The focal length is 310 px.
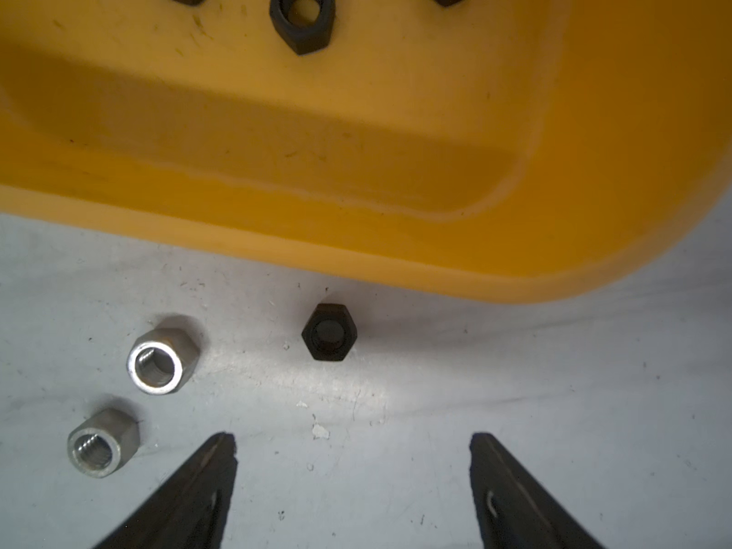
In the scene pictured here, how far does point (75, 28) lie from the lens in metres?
0.11

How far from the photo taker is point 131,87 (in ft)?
0.38

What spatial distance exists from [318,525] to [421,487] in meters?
0.06

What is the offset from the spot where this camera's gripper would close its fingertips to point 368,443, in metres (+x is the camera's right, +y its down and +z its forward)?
(0.004, 0.024, 0.051)

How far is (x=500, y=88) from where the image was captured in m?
0.12

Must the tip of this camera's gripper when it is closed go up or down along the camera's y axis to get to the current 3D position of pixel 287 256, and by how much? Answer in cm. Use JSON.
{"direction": "up", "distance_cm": 5.4}

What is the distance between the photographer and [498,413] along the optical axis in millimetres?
146

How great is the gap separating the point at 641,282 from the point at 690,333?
0.03 metres

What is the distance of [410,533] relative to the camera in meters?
0.15

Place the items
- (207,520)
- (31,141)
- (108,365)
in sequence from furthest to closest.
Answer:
(108,365) → (31,141) → (207,520)

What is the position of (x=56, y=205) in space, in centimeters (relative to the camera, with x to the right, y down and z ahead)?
(-6.7, -1.4, 6.3)

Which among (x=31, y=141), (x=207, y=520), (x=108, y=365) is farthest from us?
(x=108, y=365)

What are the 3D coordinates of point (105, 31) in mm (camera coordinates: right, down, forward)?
(-99, -86, 112)

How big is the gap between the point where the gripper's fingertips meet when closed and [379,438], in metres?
0.06

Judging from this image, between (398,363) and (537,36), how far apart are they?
5.25 inches

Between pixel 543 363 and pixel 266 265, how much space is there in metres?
0.13

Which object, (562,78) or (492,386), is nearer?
(562,78)

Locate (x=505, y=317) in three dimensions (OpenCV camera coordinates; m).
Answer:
(0.062, 0.018, 0.139)

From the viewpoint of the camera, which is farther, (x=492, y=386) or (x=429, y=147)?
(x=492, y=386)

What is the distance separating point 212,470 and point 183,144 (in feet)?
0.36

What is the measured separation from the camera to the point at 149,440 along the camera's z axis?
142 mm

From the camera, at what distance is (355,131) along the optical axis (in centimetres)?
12.2

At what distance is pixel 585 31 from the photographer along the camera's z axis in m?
0.11

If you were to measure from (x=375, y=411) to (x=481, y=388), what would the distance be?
50 millimetres

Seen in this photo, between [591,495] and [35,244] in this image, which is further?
[591,495]

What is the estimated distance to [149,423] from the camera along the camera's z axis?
0.14m

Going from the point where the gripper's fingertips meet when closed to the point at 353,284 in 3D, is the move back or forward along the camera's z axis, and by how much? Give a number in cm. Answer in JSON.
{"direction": "forward", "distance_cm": 3.9}
